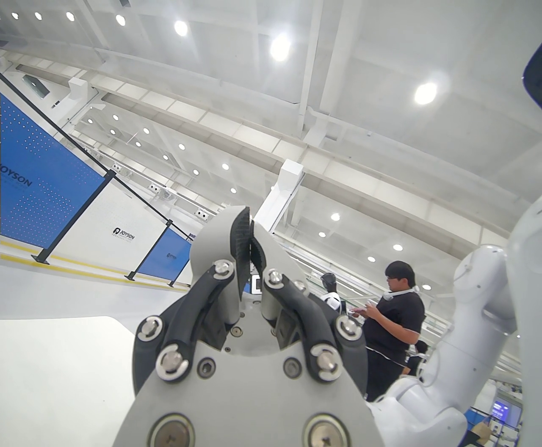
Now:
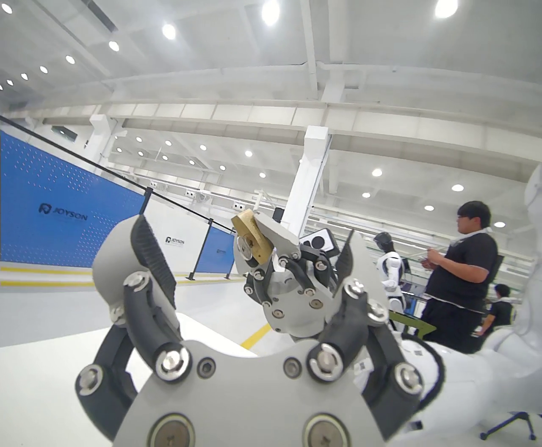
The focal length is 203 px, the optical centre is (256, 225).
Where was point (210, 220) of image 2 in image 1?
[169, 221]
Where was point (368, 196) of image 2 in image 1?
[323, 236]
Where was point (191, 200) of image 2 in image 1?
[153, 194]
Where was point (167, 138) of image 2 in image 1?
[146, 126]
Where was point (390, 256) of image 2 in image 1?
[333, 297]
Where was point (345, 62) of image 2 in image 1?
[331, 114]
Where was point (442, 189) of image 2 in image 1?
[385, 246]
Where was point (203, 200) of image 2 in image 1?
[166, 198]
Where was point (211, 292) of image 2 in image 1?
[149, 298]
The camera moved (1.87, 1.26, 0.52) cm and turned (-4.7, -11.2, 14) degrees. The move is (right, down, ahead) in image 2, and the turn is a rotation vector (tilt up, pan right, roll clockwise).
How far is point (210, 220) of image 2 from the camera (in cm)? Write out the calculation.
Same point in image 1: (169, 221)
Lens distortion: small
With the camera's turn undone = (169, 221) rotated by (4.7, 11.2, -14) degrees = (212, 220)
Shift in x = 212 - 210 = 2 px, too small to triangulate
Estimated depth ≈ 370.4 cm
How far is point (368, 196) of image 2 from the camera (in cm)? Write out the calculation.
Same point in image 1: (323, 236)
Lens distortion: small
With the camera's turn undone = (323, 236) rotated by (4.7, 11.2, -14) degrees = (369, 196)
Shift in x = 369 - 368 = 1 px, too small to triangulate
Estimated depth ≈ 879.0 cm
